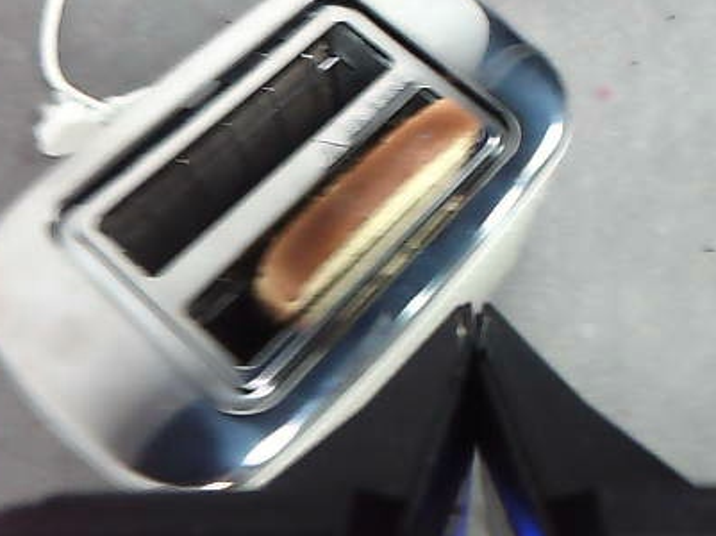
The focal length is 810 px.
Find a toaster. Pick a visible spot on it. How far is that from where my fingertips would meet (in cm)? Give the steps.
Where the fingertips would meet: at (480, 361), depth ~ 12.3 cm
Toaster: at (113, 299), depth ~ 31.5 cm
Ahead = object depth - fingertip depth = 31.5 - 12.3 = 19.2 cm
Right of the fingertips ~ -14.0 cm
Down from the fingertips ~ 2.1 cm
Distance = sqrt(ahead**2 + right**2 + down**2) = sqrt(19.2**2 + (-14.0)**2 + 2.1**2) = 23.9 cm
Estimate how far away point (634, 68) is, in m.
0.603
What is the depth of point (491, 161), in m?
0.354
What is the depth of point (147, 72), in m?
0.563
